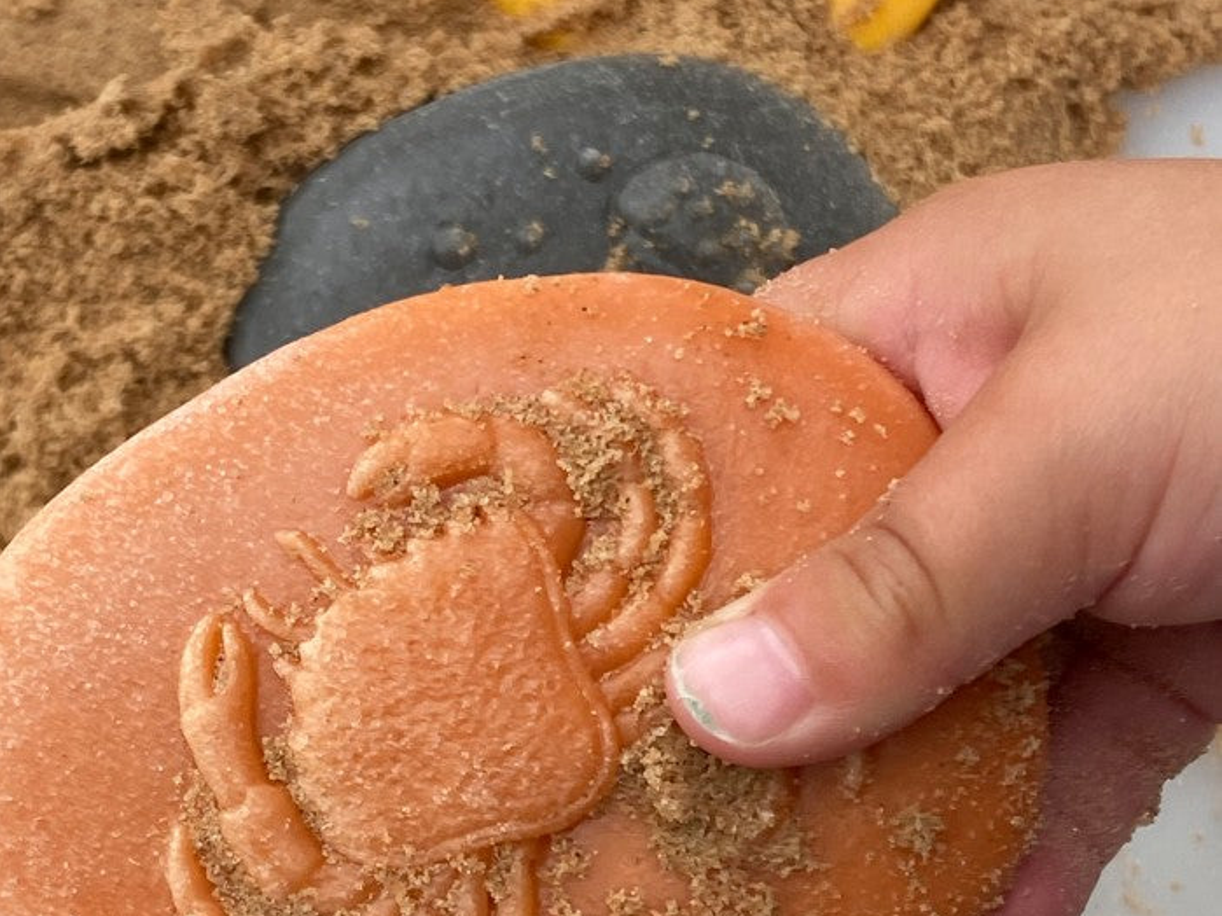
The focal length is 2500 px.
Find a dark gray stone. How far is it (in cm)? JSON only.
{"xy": [562, 193], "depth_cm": 25.6}
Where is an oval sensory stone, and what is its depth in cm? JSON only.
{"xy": [464, 745], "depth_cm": 19.5}
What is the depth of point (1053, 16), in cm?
29.1
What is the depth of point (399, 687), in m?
0.195
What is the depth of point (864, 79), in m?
0.283
